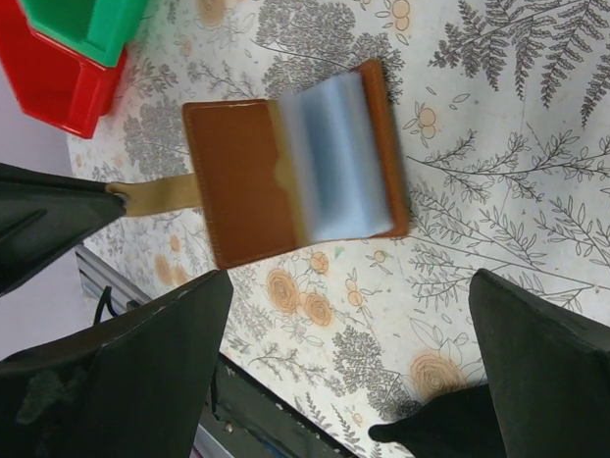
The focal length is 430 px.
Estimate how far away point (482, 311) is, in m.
0.13
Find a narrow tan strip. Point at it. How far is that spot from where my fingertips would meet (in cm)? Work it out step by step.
Where the fingertips would meet: pixel (347, 279), depth ≈ 14.9 cm
Narrow tan strip: pixel (151, 195), depth ≈ 23.8 cm
Forward = object depth - fingertip depth = 23.8 - 14.9 = 8.9 cm
Right of the fingertips ≈ -11.1 cm
Down from the fingertips ≈ -3.6 cm
Straight-line distance = √(forward² + right² + down²) = √(8.9² + (-11.1)² + (-3.6)²) = 14.7 cm
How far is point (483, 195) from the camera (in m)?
0.22
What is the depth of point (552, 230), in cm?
20.3
